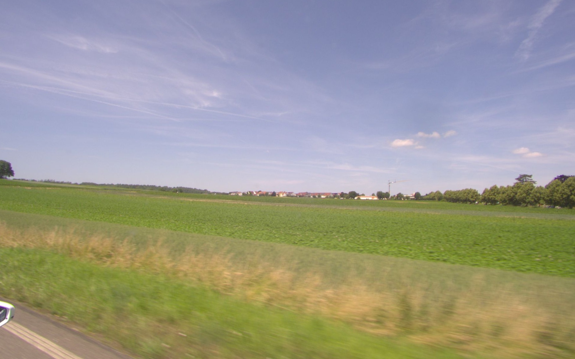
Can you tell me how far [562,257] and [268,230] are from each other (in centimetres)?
1690

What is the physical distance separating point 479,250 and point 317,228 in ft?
42.2

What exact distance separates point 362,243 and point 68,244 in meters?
14.6

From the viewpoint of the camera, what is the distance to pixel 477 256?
15221mm

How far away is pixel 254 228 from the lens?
25219 mm

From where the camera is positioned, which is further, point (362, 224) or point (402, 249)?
point (362, 224)

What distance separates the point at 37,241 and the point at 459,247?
2013 centimetres

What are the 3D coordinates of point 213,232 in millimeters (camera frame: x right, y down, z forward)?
(-5332, 3664, 22208)

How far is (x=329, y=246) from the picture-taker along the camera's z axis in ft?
57.4

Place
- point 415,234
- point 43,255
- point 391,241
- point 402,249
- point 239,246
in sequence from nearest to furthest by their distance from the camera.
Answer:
point 43,255 → point 239,246 → point 402,249 → point 391,241 → point 415,234

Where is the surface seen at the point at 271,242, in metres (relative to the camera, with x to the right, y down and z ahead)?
(-0.92, 3.59, 18.33)

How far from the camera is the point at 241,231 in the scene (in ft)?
74.5

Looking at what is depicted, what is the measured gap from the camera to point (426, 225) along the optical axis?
32.7 meters

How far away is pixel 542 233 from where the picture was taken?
2778cm

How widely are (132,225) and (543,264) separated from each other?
82.4 feet

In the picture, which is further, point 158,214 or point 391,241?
point 158,214

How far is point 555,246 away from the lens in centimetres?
1997

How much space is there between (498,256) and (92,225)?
79.6 feet

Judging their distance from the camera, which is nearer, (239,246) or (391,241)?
(239,246)

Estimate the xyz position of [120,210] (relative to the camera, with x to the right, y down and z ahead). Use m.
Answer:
(-21.47, 3.90, 39.87)

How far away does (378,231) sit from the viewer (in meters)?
26.5

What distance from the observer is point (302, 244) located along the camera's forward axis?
18048mm

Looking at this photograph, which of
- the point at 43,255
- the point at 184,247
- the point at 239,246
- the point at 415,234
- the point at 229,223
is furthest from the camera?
the point at 229,223
